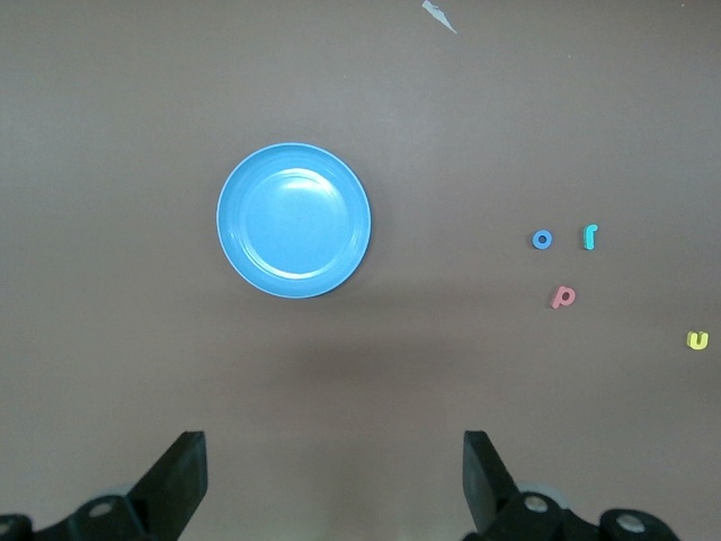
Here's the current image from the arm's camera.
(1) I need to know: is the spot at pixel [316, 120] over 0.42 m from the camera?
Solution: yes
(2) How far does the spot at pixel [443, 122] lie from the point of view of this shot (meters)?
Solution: 0.556 m
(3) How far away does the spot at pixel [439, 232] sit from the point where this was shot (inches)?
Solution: 22.9 in
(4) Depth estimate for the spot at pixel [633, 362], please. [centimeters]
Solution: 60.7 cm
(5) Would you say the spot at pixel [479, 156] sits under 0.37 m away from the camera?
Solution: no
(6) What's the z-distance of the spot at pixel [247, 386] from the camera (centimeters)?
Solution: 62.1 cm
